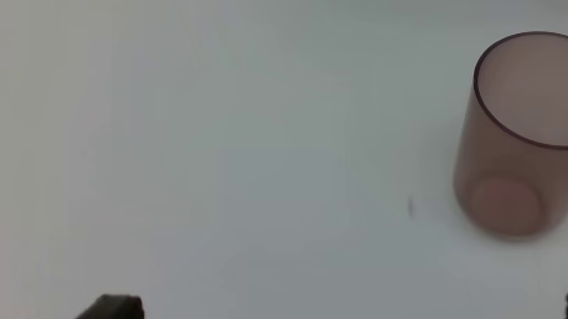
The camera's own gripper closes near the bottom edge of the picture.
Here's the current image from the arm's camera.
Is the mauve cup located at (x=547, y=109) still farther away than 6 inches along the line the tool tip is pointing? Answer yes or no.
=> Yes.
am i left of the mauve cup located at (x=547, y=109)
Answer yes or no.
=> Yes.
